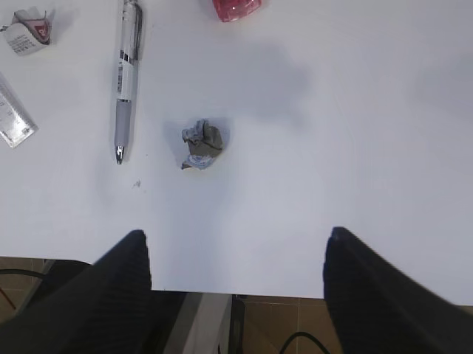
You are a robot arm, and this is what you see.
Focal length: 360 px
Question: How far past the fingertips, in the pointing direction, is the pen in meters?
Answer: 0.226

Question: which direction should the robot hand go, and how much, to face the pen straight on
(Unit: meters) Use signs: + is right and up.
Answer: (-0.080, 0.056)

